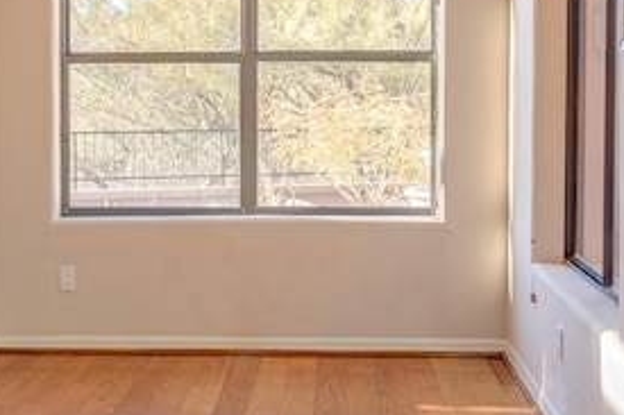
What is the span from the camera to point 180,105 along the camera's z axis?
4.75m

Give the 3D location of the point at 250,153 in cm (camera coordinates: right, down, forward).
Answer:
(-29, -26, 477)

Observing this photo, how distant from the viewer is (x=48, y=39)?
4597mm

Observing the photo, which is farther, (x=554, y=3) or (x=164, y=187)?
(x=164, y=187)

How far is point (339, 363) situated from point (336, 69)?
4.37 ft

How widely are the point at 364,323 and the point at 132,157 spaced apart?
132cm

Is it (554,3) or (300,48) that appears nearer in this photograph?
(554,3)

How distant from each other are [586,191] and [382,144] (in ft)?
3.94

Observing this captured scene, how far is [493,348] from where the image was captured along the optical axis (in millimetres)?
4717

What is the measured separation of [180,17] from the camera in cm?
470

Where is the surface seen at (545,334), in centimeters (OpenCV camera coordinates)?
(85, 46, 383)

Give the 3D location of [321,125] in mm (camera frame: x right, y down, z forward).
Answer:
(41, -382, 4762)

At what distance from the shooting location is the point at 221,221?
15.4 feet

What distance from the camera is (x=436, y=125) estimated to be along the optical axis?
4.71 metres

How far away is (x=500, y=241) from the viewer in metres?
4.68

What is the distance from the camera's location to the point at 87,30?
4.71 m

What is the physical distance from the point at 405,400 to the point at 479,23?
169 centimetres

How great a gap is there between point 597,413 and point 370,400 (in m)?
1.18

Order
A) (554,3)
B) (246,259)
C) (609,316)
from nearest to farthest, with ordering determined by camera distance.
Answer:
(609,316) < (554,3) < (246,259)

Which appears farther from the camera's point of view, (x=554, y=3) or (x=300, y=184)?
(x=300, y=184)

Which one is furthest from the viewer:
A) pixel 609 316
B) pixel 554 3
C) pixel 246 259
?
pixel 246 259

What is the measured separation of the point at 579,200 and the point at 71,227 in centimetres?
225

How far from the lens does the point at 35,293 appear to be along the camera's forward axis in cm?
473
